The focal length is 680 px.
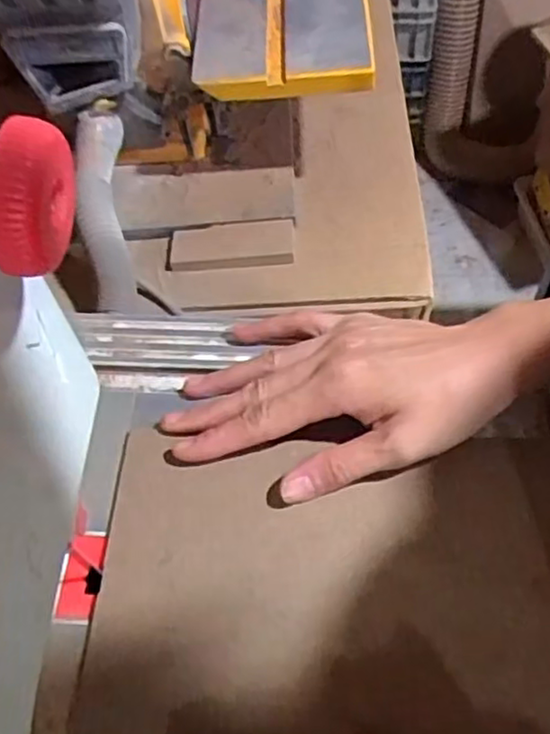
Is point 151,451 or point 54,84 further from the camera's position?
point 54,84

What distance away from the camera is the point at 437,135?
1826 mm

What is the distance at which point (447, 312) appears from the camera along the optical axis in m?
1.61

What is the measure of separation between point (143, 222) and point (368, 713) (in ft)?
1.59

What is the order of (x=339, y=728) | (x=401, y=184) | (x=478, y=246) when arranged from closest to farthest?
1. (x=339, y=728)
2. (x=401, y=184)
3. (x=478, y=246)

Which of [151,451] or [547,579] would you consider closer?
[547,579]

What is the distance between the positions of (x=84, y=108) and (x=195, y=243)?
158mm

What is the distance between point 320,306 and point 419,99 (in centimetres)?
138.4

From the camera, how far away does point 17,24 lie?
1.808ft

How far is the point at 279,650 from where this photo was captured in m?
0.30

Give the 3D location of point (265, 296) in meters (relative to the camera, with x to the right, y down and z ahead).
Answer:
(-0.008, -0.063, 0.603)

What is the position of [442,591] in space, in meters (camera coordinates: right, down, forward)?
(0.076, 0.101, 0.310)

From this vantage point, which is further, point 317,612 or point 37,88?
point 37,88

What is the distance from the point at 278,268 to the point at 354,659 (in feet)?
1.27

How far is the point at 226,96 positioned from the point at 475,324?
0.36 metres

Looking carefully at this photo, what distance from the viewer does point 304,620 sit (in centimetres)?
31.1

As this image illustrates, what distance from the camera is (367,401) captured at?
1.067ft

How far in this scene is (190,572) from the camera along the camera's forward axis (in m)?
0.33

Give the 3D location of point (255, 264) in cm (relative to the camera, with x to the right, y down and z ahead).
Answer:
(-1.8, -9.4, 62.3)

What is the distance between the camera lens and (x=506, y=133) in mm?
1804

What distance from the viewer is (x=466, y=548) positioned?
316 millimetres

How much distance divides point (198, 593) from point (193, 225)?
40.7 cm

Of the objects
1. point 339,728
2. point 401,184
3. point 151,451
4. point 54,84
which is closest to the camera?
point 339,728
